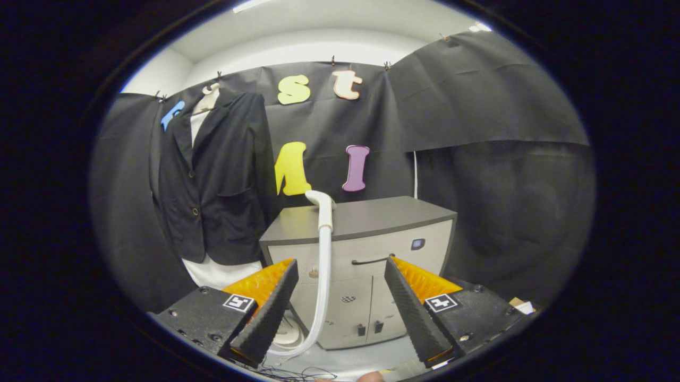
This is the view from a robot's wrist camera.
Check if the spot at <383, 96> is closer to camera than the spot at <280, 255>.
Options: No | Yes
No

Can you estimate how far the spot at <313, 295> is from the spot at <373, 198>?
Options: 1.394 metres | 0.760 metres
0.760 metres

Does the spot at <373, 198> appear closer to the camera than the spot at <313, 295> in this picture?
Options: Yes | No
No

